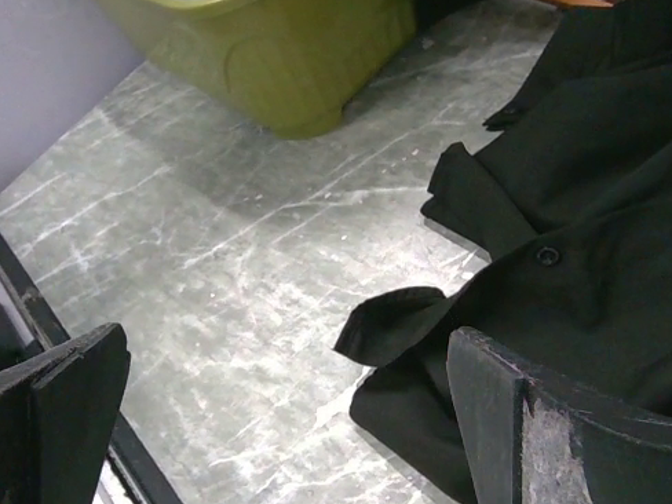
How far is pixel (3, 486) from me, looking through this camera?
0.08 meters

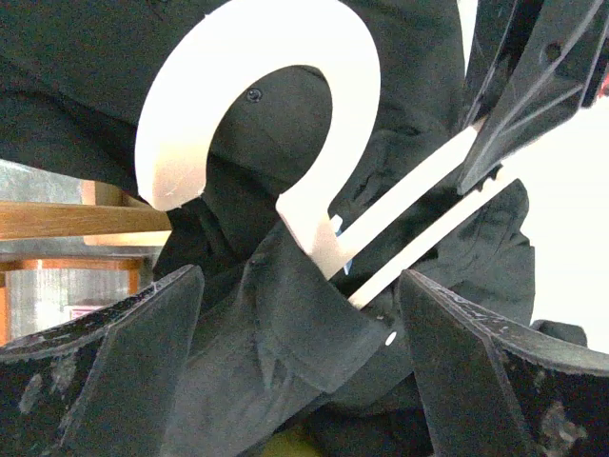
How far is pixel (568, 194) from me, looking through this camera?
0.37 meters

